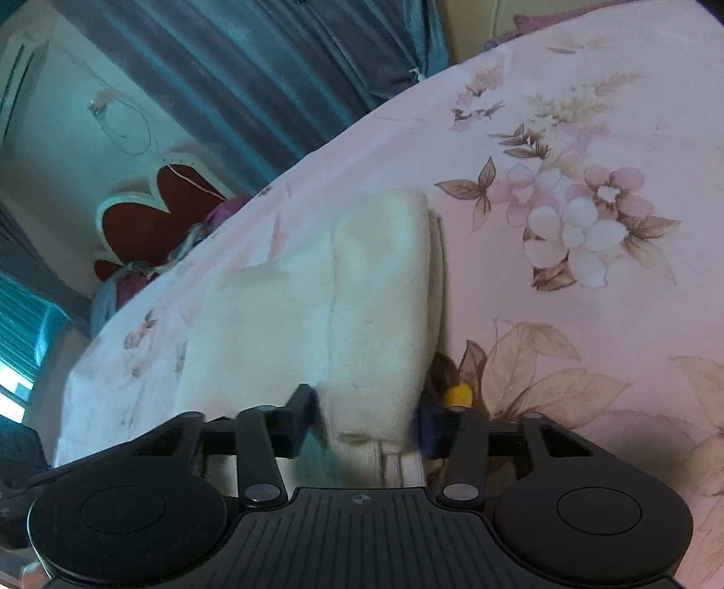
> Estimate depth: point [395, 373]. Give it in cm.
12.1 cm
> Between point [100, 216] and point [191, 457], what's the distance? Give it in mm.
2290 mm
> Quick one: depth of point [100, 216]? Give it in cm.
158.9 cm
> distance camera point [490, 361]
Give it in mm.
148 mm
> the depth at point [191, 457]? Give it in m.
0.066 m
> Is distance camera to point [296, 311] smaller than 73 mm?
no
